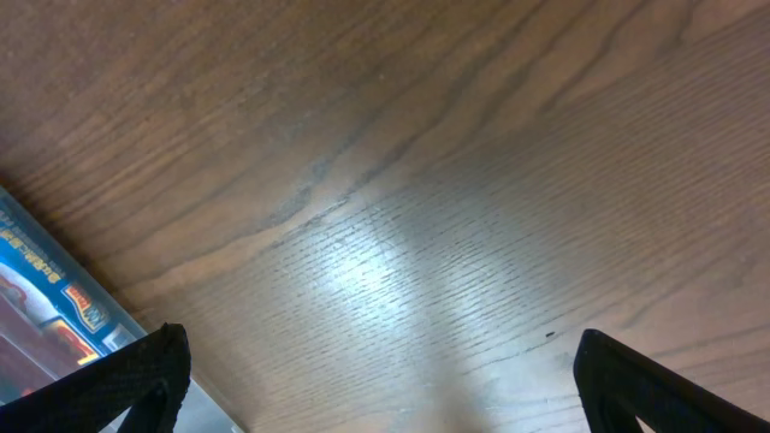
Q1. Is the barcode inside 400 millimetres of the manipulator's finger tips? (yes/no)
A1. yes

